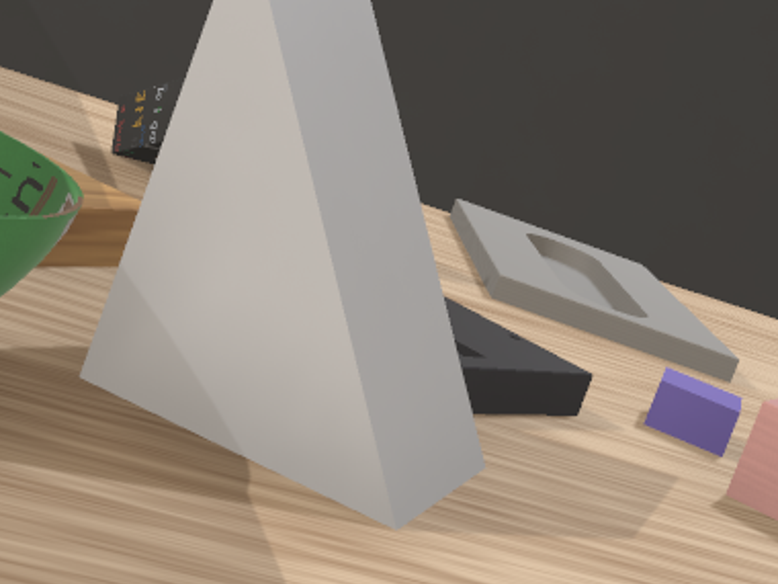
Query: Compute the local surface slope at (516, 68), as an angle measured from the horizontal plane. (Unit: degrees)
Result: 90
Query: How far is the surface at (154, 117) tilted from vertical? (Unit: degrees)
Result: 0
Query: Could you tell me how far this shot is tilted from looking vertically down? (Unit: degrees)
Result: 79
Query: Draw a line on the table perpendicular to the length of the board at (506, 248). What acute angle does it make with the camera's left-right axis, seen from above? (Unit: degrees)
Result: 7
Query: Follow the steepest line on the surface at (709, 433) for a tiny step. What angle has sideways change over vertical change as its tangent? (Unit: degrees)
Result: 0
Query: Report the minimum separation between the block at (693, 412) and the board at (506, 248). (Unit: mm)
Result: 118
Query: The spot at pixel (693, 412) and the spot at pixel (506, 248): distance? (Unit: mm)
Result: 241
